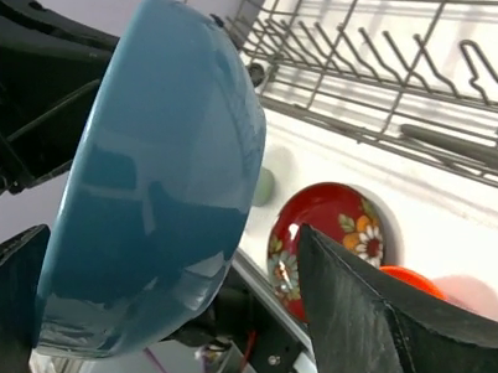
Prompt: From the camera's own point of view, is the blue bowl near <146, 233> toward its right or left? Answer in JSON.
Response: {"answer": "left"}

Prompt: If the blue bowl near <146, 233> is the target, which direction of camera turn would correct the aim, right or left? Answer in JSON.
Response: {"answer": "left"}

